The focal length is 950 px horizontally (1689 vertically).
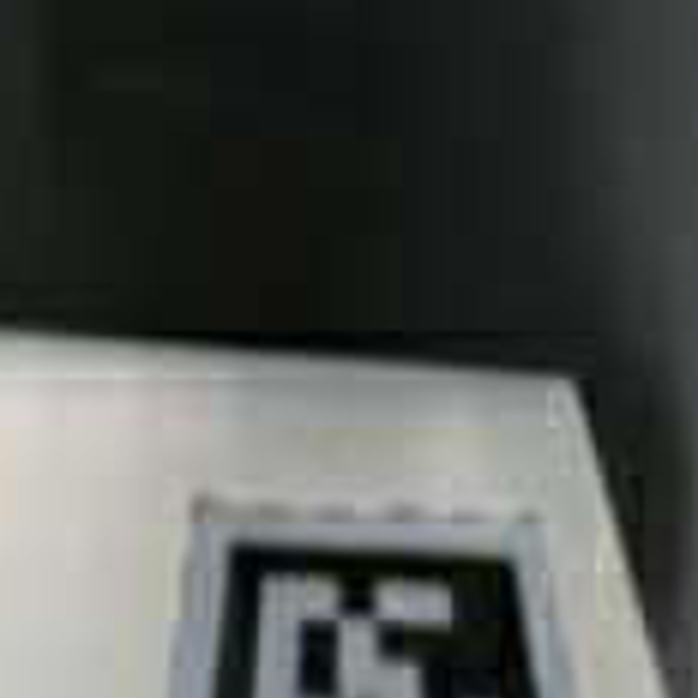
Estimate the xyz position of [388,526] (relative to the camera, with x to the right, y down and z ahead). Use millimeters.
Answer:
(3, 7, 69)

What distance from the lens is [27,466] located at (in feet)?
0.229

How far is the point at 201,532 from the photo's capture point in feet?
0.219

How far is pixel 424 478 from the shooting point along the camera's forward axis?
72 millimetres

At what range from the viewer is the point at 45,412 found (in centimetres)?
7.4

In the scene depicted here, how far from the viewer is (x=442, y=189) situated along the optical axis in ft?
0.256

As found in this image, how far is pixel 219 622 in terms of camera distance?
6.1 cm

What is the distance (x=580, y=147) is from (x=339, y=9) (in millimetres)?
21

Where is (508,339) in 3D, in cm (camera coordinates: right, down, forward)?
(1.4, 0.0, 8.1)

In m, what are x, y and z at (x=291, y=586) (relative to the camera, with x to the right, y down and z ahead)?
(-0.004, 0.009, 0.064)

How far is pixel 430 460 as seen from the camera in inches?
2.91

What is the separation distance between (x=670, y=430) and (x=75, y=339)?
0.052 meters

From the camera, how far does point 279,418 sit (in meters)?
0.076

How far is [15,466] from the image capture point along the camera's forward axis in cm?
7.0

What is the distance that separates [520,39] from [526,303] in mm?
13

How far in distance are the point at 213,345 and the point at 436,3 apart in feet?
0.081

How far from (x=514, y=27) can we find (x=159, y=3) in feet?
0.091
